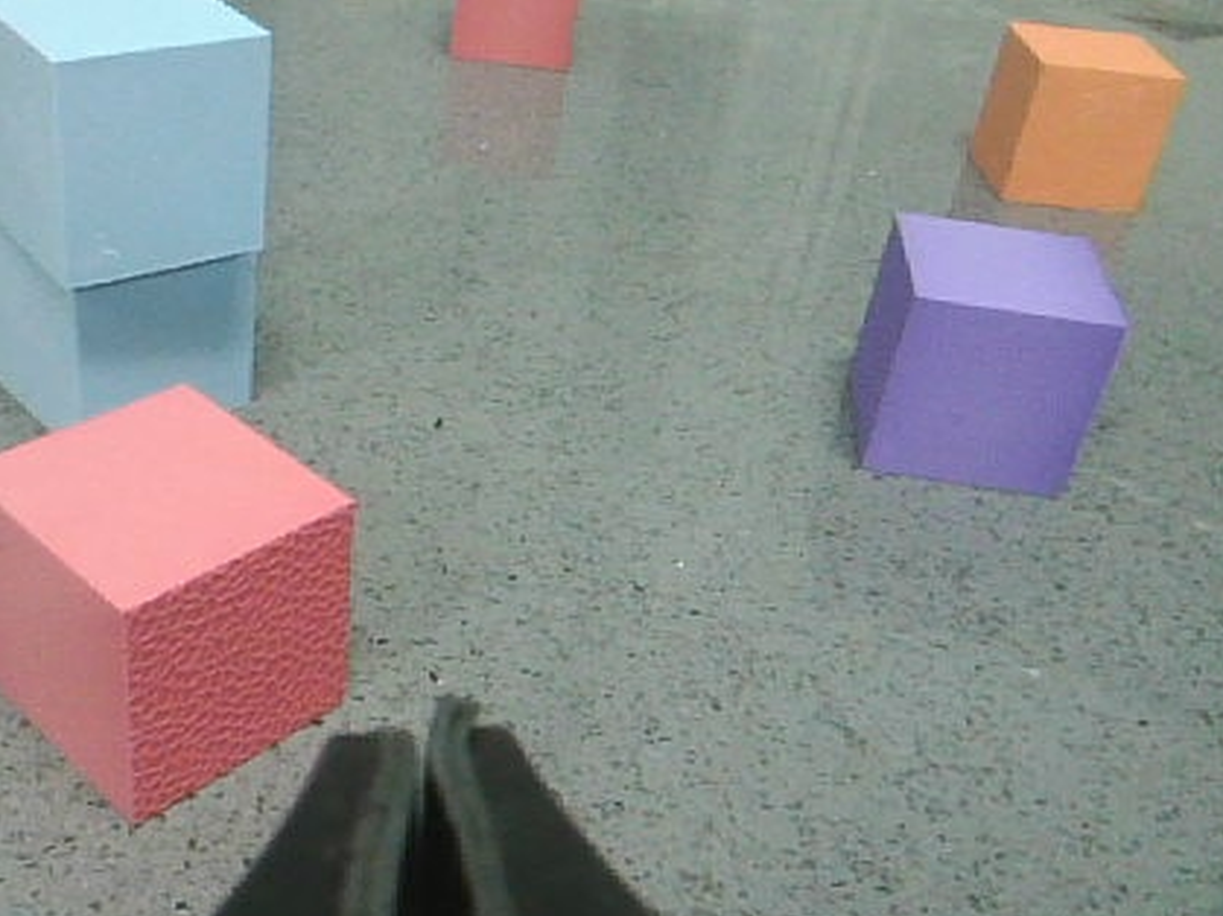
[request] Would it be accurate to say the orange cube at pixel (1078, 103) is farther from the camera than the purple cube at pixel (993, 331)?
Options: no | yes
[reply] yes
[request] With y pointing up, when moving the mouse from the orange cube at pixel (1078, 103) to the purple cube at pixel (993, 331), is the vertical offset negative or positive?
Options: positive | negative
[reply] negative
